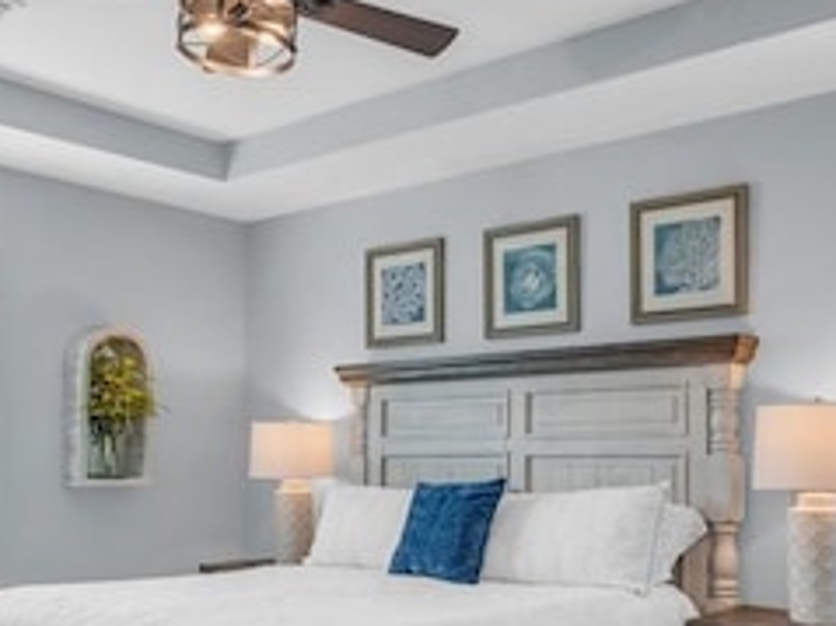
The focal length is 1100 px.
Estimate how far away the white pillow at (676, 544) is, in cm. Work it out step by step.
Opposite edges: (676, 503), (661, 585)
Real size ≈ 30.8 cm
Size in the image = sqrt((676 - 661)^2 + (585 - 503)^2) = 83 px
Distance from the camera = focal length * real size / size in the image = 1100 * 30.8 / 83 = 408.2 cm
